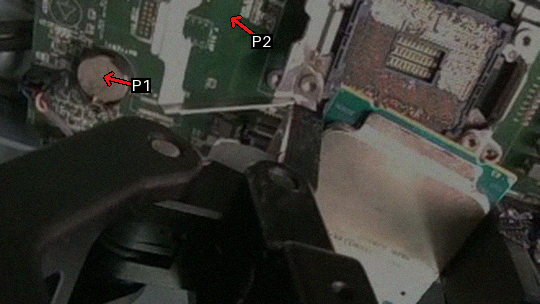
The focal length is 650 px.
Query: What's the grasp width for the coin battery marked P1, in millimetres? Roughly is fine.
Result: 21mm
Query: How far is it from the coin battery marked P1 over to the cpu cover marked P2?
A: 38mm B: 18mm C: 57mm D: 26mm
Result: C
